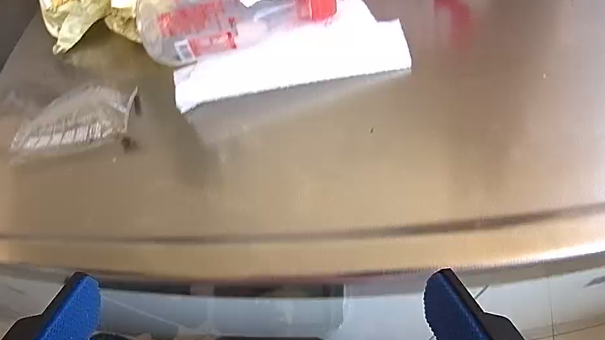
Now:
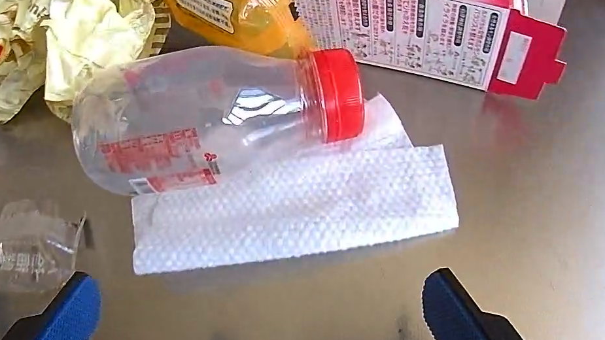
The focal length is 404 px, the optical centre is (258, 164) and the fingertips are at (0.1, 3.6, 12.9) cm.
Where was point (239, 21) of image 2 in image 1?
out of view
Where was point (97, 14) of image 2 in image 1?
out of view
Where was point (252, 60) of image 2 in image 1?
out of view
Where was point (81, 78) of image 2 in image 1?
out of view
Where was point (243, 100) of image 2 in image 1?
out of view
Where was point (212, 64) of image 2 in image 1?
out of view
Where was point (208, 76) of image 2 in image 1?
out of view
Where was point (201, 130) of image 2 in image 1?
[225, 5]
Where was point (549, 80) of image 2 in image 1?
out of view
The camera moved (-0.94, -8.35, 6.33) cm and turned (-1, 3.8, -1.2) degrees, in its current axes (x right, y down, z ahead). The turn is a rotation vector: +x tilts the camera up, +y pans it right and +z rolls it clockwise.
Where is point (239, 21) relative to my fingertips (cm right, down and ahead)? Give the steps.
Match in image 1: out of view, so can't triangulate
Depth by eye ≈ 15.6 cm
Right of the camera ≈ -0.8 cm
Down from the camera ≈ -5.8 cm
From the fingertips = (right, down, depth) − fingertips = (-0.8, -5.8, 15.6) − (0.1, 3.6, 12.9) = (-0.9, -9.4, 2.7) cm
If I closed now, would that point be between the fingertips? no
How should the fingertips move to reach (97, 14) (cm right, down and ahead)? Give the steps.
Match in image 1: out of view, so can't triangulate
Depth by eye ≈ 19.2 cm
Right of the camera ≈ -8.6 cm
Down from the camera ≈ -8.0 cm
From the fingertips = (right, down, depth) − fingertips = (-8.6, -8.0, 19.2) − (0.1, 3.6, 12.9) = (-8.7, -11.6, 6.3) cm
If I closed now, would that point be between the fingertips? no
